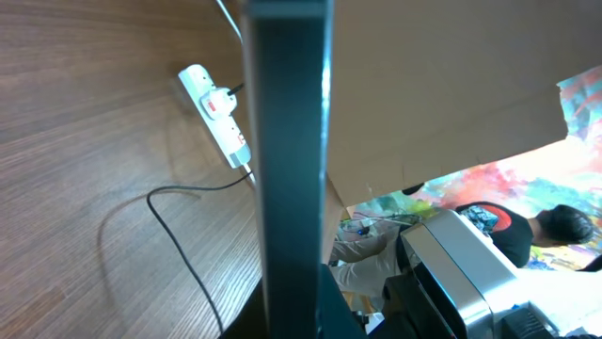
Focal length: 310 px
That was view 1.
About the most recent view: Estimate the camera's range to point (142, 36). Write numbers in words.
fifty centimetres

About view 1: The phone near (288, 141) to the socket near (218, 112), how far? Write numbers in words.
fifty-three centimetres

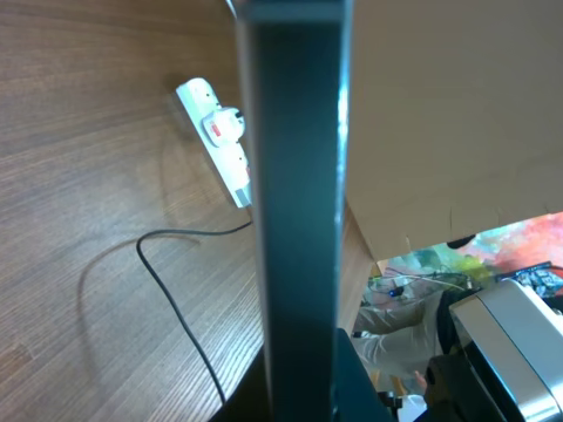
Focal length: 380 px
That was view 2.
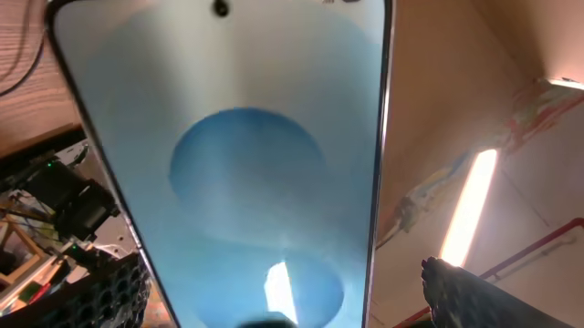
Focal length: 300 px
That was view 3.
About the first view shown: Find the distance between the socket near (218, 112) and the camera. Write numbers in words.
fifty-four centimetres

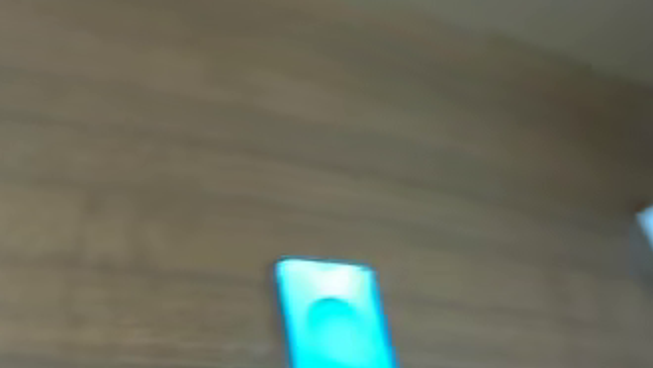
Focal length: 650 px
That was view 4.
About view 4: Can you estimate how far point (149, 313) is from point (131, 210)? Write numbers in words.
seven centimetres

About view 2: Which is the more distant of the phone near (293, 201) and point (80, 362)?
point (80, 362)

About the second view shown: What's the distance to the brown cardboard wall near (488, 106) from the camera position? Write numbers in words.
seventy-six centimetres

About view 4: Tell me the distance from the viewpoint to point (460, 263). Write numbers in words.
forty-nine centimetres

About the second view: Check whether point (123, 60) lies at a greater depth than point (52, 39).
yes

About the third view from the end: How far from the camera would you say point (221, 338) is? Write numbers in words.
fifty centimetres

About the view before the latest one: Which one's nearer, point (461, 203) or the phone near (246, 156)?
the phone near (246, 156)

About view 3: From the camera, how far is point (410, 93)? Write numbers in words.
eighty-four centimetres

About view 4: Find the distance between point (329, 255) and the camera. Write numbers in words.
forty-three centimetres

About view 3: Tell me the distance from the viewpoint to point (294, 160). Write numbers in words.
eight centimetres

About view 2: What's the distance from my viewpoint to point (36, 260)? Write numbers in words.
thirty-five centimetres

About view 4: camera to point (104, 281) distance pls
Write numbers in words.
thirty-four centimetres

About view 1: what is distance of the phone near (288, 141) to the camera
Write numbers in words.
four centimetres

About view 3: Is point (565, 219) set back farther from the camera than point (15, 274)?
yes

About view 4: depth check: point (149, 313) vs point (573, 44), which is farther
point (573, 44)

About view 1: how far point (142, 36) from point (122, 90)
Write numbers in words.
thirteen centimetres

